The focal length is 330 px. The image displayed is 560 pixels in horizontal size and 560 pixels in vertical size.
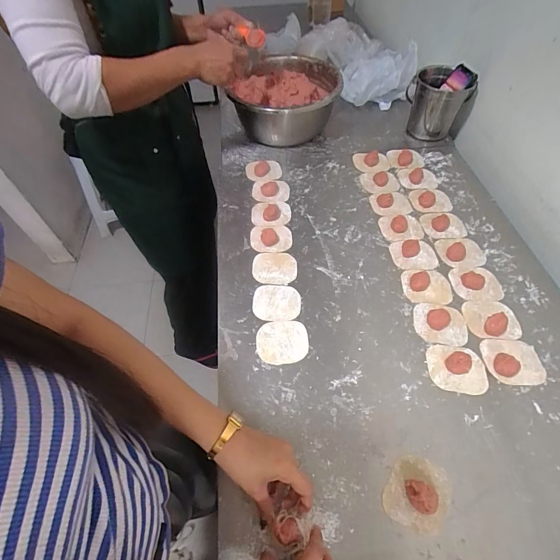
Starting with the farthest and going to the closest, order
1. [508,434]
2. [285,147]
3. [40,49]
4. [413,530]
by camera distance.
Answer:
1. [285,147]
2. [40,49]
3. [508,434]
4. [413,530]

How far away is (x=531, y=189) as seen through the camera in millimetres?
688

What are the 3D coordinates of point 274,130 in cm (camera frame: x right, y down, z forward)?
(-1.3, -37.0, 82.4)

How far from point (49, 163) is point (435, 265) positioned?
175.3 cm

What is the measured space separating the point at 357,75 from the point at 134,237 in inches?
29.73

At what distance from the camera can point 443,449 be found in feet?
1.455

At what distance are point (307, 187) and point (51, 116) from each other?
1.352m

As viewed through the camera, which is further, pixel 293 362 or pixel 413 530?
pixel 293 362

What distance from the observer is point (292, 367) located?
517mm

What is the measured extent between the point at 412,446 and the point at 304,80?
32.89 inches

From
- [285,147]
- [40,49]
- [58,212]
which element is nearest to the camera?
[40,49]

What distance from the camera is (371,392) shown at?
490mm

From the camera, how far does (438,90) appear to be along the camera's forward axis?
757mm

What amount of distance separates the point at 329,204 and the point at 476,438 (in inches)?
19.53

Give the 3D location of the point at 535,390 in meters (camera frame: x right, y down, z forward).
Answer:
(0.373, 0.162, 0.485)

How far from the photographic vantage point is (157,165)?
0.834 m

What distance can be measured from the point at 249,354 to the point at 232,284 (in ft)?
0.460

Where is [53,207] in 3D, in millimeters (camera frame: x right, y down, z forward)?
(-1140, -364, 1670)

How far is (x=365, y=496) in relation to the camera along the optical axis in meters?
0.416

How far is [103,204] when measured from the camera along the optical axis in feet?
5.465

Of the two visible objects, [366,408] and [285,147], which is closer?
[366,408]

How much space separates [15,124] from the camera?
1463mm
